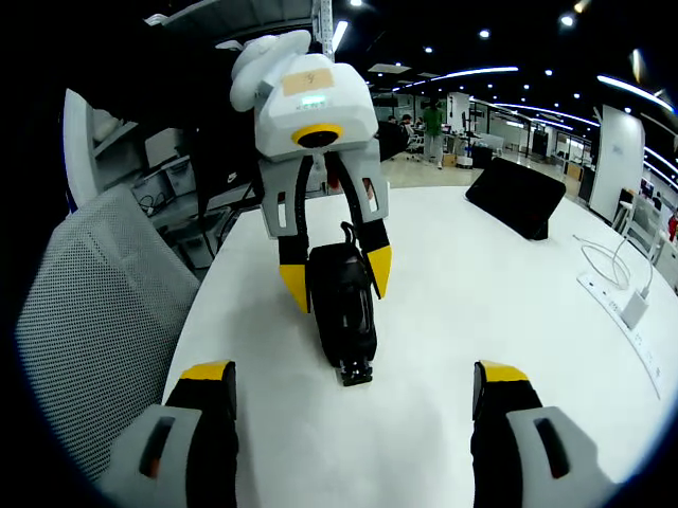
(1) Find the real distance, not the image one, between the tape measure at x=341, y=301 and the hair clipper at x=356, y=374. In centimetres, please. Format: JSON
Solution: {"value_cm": 6.1}
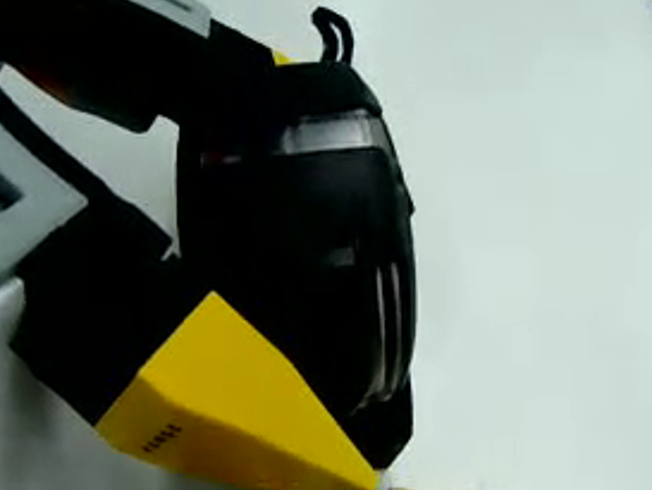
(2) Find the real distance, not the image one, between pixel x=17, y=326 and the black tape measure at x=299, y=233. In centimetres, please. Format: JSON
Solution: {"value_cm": 4.9}
